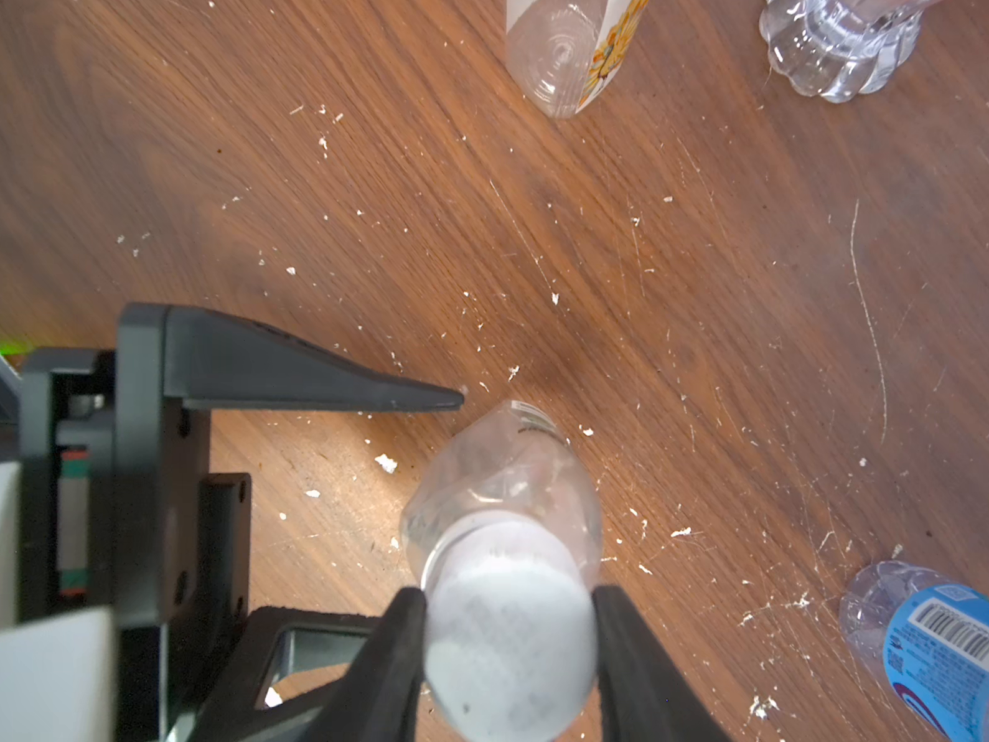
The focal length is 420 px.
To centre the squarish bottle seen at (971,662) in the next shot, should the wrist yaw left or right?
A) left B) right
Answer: B
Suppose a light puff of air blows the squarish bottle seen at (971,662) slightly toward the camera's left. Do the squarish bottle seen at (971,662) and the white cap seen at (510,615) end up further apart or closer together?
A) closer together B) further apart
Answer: A
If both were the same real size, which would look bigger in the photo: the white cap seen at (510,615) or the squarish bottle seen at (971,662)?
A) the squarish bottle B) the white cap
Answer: B
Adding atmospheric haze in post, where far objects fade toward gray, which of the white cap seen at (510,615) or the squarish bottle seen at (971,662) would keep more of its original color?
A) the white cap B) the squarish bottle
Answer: A
